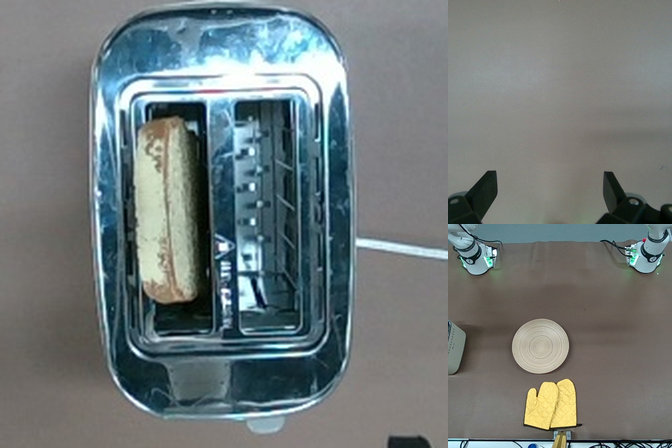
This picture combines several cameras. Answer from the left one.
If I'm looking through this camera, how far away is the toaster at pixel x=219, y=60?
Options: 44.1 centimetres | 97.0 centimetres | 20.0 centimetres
44.1 centimetres
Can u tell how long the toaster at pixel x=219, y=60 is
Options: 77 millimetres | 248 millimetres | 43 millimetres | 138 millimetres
248 millimetres
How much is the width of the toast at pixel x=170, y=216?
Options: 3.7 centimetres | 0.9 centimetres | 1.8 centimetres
3.7 centimetres
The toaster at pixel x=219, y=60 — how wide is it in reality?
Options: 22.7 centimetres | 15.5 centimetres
15.5 centimetres
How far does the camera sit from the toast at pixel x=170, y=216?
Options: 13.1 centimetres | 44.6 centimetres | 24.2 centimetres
44.6 centimetres
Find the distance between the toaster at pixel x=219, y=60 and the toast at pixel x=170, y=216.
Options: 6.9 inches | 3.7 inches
3.7 inches
